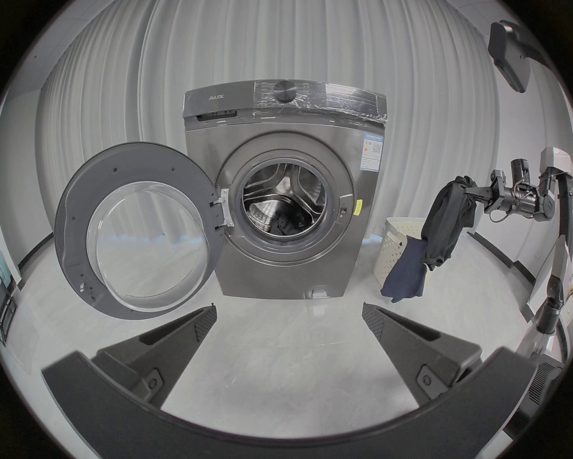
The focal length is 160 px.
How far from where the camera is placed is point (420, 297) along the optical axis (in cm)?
65.8

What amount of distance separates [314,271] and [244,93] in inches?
25.21

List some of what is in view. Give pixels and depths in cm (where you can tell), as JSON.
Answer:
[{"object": "open door", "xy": [140, 230]}, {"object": "washing machine", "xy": [287, 192], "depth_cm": 74.7}, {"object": "black clothes", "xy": [451, 218]}]

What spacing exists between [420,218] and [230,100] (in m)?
1.08

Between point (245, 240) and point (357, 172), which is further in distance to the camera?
point (245, 240)

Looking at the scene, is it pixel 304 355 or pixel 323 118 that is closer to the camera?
pixel 323 118

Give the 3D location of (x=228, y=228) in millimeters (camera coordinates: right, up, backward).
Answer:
(-202, 3, -523)

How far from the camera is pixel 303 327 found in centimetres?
58.2

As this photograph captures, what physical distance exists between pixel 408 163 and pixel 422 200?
0.40 meters

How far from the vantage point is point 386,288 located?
634mm

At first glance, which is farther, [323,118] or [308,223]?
[308,223]

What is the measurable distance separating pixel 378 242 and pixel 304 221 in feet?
2.50

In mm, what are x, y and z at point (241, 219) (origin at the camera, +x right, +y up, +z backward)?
(-150, 31, -503)

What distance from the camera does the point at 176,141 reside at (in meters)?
0.76

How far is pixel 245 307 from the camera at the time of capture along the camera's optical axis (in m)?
0.66

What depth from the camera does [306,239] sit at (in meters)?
0.55

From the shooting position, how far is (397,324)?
0.197 feet

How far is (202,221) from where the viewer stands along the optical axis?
15.80 inches
